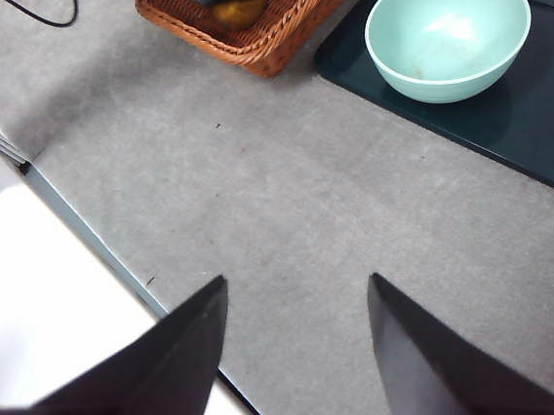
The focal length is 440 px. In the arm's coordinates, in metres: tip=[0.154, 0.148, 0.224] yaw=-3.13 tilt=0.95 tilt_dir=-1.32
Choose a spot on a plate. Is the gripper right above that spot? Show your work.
Plate: at (551, 127)
Spot straight below the gripper: (390, 382)
Offset right in the image ≈ 0.140 m
Offset up in the image ≈ 0.175 m
Image right, in the arm's axes = (cos(yaw), sin(yaw)) = (cos(-3.13), sin(-3.13)) = (-1.000, -0.012)
Image up, in the arm's axes = (-sin(yaw), cos(yaw)) = (0.012, -1.000)
Move = offset right · image right + offset up · image up = 0.140 · (-1.000, -0.012) + 0.175 · (0.012, -1.000) = (-0.138, -0.177) m
Target = tip + move = (0.154, 0.148) + (-0.138, -0.177) = (0.016, -0.029) m
Distance to move = √((-0.138)² + (-0.177)²) = 0.224 m
Lined up (within 0.02 m)? 0.224 ≥ 0.02, so no
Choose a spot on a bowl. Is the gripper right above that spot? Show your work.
Bowl: at (449, 33)
Spot straight below the gripper: (390, 382)
Offset right in the image ≈ 0.083 m
Offset up in the image ≈ 0.282 m
Image right, in the arm's axes = (cos(yaw), sin(yaw)) = (cos(-3.13), sin(-3.13)) = (-1.000, -0.012)
Image up, in the arm's axes = (-sin(yaw), cos(yaw)) = (0.012, -1.000)
Move = offset right · image right + offset up · image up = 0.083 · (-1.000, -0.012) + 0.282 · (0.012, -1.000) = (-0.080, -0.283) m
Target = tip + move = (0.154, 0.148) + (-0.080, -0.283) = (0.074, -0.135) m
Distance to move = √((-0.080)² + (-0.283)²) = 0.294 m
Lined up (within 0.02 m)? 0.294 ≥ 0.02, so no
